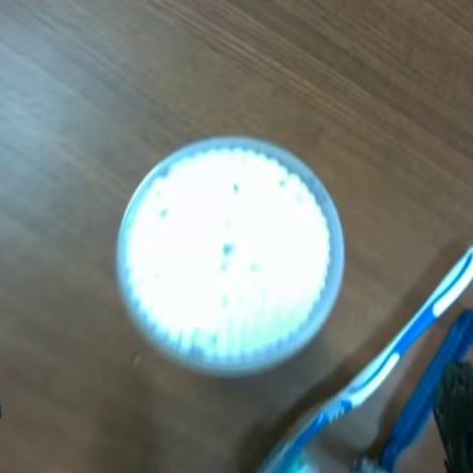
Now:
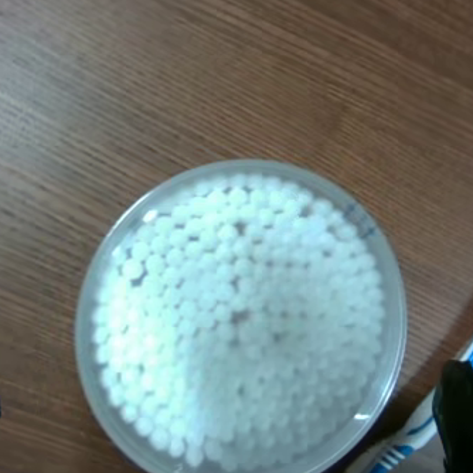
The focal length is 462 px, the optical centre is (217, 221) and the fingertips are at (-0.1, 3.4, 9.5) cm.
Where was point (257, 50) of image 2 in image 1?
[260, 77]
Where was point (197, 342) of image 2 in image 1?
[198, 263]
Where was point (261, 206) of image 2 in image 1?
[251, 173]
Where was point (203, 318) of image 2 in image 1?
[205, 246]
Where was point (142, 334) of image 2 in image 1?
[161, 252]
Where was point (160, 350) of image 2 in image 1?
[172, 266]
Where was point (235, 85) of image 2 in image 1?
[241, 102]
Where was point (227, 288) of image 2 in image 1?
[222, 228]
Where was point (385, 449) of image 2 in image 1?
[329, 405]
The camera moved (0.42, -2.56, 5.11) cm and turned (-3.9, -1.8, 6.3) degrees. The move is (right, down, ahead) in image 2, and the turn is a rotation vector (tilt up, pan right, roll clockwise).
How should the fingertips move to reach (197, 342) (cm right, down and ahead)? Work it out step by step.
Same point in image 1: (198, 263)
Lens distortion: small
Without the rotation = (198, 263) rotated by (3.9, 1.8, -6.3) degrees = (216, 233)
Shift in y = 233 - 342 = -109 px
Pixels from centre = 233 - 221 = 12 px
Depth = (focal length * move down - pixels from centre * move ahead) / shift = (462 * (-2.56) - 12 * 5.11) / (-109) = (-1182.72 - 61.32) / (-109) = -1244.04 / (-109) = 11.4 cm
Right of the camera = (x - centre x) * depth / focal length = (197 - 217) * 11.4 / 462 = -0.5 cm
Down from the camera = (y - centre y) * depth / focal length = (342 - 221) * 11.4 / 462 = 3.0 cm
Offset = (right, down, depth) - fingertips = (-0.5, 3.0, 11.4) - (-0.1, 3.4, 9.5) = (-0.4, -0.4, 1.9) cm
If I closed now, would that point be between the fingertips? no
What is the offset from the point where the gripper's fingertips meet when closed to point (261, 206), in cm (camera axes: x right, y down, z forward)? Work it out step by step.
Same point in image 1: (251, 173)
Lens distortion: small
Without the rotation = (251, 173) rotated by (3.9, 1.8, -6.3) degrees = (259, 137)
Shift in y = 137 - 206 = -69 px
Pixels from centre = 137 - 221 = -84 px
Depth = (focal length * move down - pixels from centre * move ahead) / shift = (462 * (-2.56) - (-84) * 5.11) / (-69) = (-1182.72 - (-429.24)) / (-69) = -753.48 / (-69) = 10.9 cm
Right of the camera = (x - centre x) * depth / focal length = (261 - 217) * 10.9 / 462 = 1.0 cm
Down from the camera = (y - centre y) * depth / focal length = (206 - 221) * 10.9 / 462 = -0.4 cm
Offset = (right, down, depth) - fingertips = (1.0, -0.4, 10.9) - (-0.1, 3.4, 9.5) = (1.1, -3.8, 1.4) cm
If I closed now, would that point be between the fingertips? no
